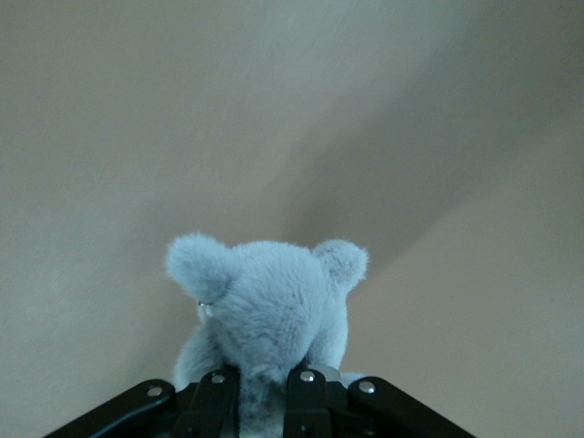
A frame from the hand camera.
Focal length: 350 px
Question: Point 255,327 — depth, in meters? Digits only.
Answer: 0.135

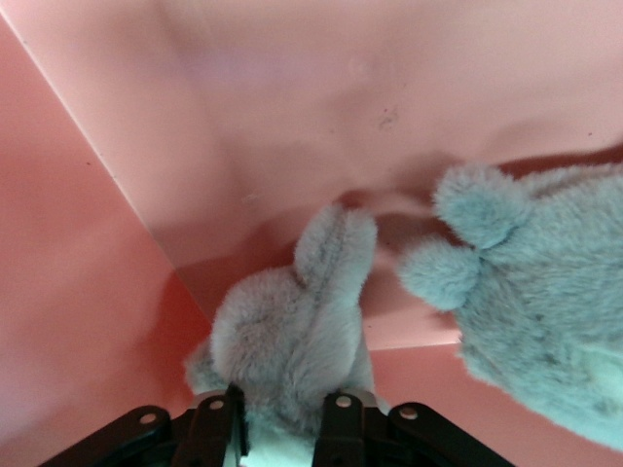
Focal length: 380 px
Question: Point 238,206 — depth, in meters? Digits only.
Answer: 0.155

